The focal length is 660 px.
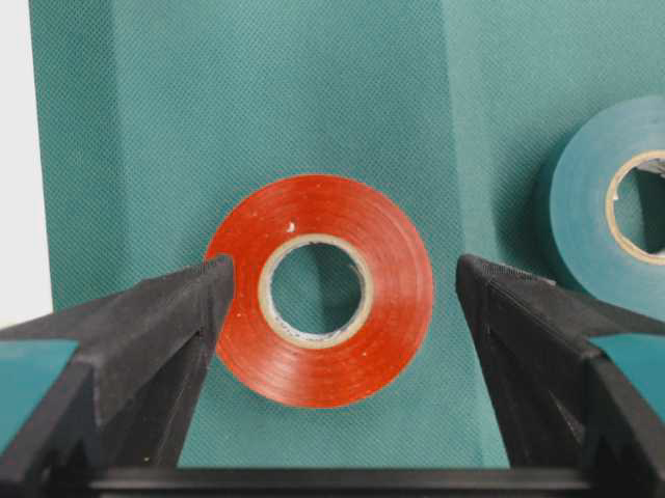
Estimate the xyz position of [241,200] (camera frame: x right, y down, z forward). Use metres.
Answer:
(-0.028, -0.015, 0.230)

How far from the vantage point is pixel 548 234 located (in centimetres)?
21.6

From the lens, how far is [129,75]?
0.755 ft

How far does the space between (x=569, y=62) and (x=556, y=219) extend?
61 millimetres

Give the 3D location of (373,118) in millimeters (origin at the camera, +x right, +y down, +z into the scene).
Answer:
(18, -44, 231)

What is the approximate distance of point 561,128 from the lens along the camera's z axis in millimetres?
232

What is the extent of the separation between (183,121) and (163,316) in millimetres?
127

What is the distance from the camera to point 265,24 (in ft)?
0.760

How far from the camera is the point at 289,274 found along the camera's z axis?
0.752 ft

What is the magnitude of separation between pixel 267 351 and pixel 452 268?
7.0 centimetres

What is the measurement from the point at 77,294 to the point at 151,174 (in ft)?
0.158

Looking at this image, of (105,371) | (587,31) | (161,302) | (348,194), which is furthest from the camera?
(587,31)

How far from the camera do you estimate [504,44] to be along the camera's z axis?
232 millimetres

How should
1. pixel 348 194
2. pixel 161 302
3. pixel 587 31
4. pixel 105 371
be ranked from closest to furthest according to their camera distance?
pixel 105 371 → pixel 161 302 → pixel 348 194 → pixel 587 31

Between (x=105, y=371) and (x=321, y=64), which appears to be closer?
(x=105, y=371)

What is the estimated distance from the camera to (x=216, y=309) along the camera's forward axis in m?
0.153

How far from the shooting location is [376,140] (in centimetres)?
23.1

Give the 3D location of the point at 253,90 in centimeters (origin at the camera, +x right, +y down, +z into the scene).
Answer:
(-2.4, -5.4, 23.1)

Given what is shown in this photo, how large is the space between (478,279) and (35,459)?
95 millimetres

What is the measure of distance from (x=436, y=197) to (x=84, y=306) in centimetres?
14.2

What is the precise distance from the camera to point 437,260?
230mm

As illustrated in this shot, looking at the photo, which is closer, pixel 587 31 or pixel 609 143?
pixel 609 143
